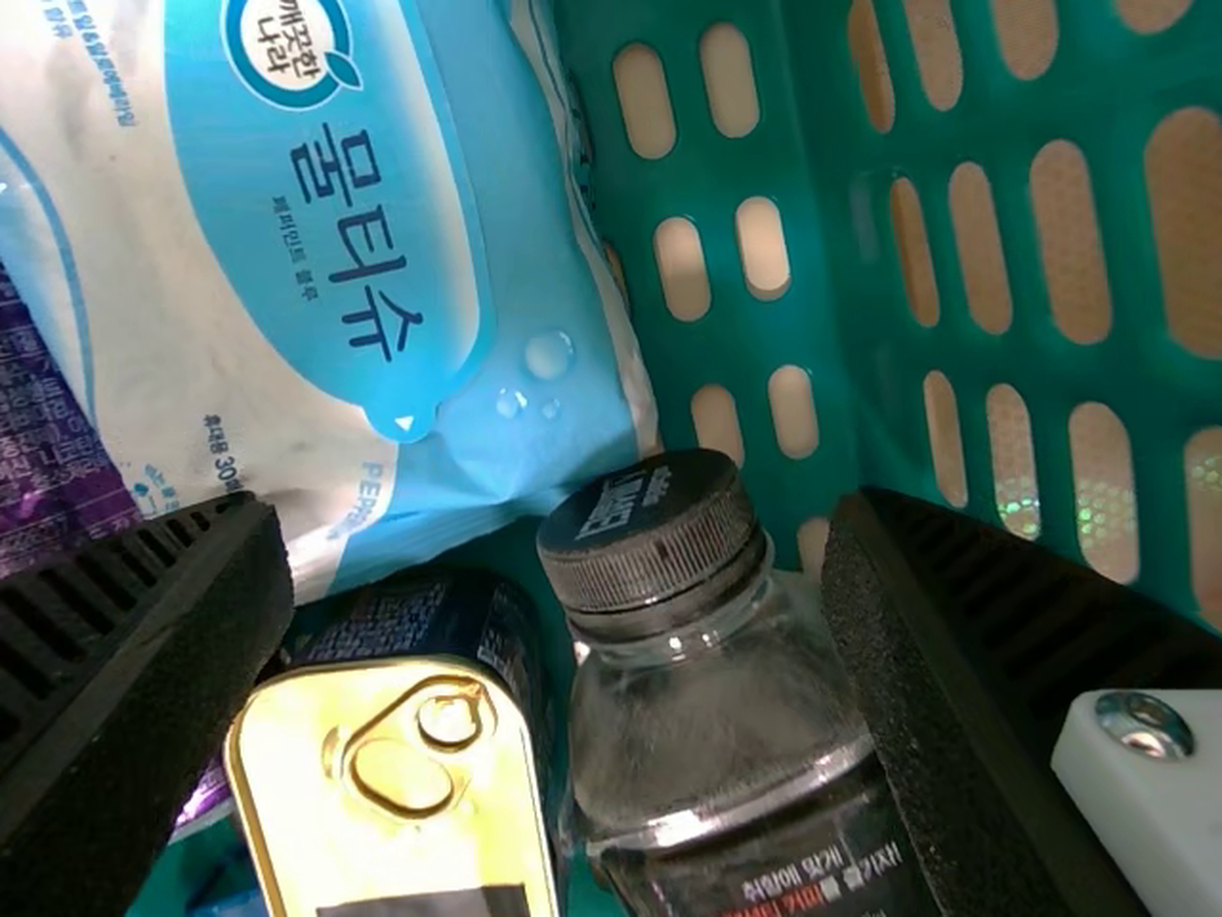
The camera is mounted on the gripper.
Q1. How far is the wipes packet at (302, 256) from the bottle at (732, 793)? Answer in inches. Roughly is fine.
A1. ~4 inches.

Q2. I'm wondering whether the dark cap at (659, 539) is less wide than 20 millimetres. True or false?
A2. False.

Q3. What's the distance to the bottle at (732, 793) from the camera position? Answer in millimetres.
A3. ~121 millimetres.

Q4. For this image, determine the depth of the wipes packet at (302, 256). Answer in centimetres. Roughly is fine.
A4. ~12 centimetres.

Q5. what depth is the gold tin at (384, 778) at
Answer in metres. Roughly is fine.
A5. ~0.14 metres.

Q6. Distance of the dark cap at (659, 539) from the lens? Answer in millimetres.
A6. ~123 millimetres.

